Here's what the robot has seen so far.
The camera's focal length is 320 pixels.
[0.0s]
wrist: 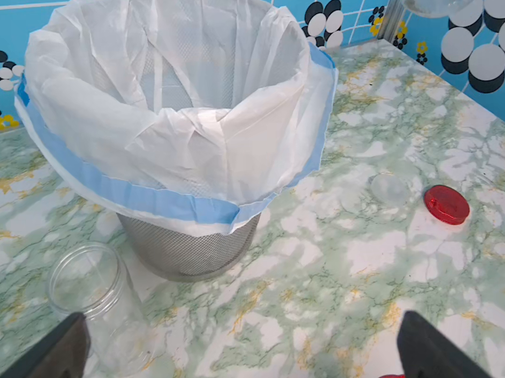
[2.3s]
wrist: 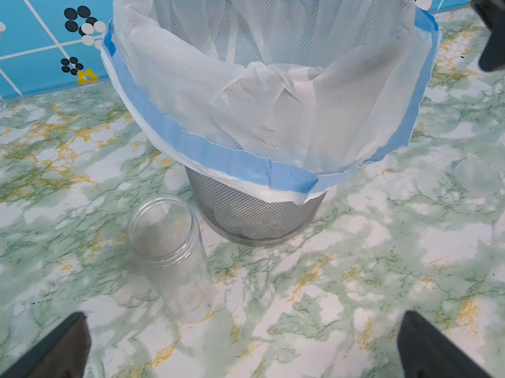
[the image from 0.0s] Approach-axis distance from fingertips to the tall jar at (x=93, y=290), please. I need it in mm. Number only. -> 97
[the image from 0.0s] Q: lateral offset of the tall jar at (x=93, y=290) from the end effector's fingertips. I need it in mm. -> left: 104
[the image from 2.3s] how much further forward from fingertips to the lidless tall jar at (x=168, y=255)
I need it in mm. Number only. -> 107
